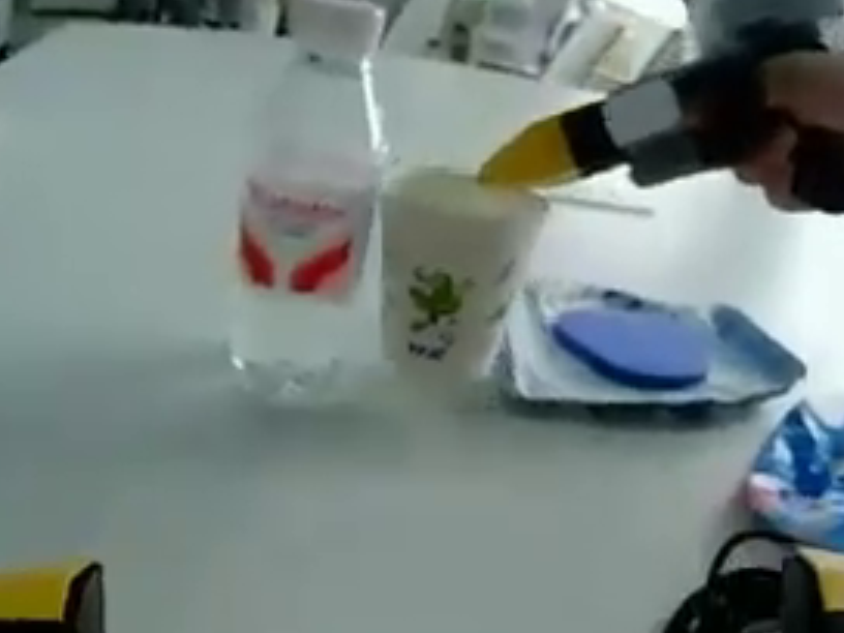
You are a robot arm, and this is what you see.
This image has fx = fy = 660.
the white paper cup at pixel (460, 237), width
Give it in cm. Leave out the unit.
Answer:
5.7
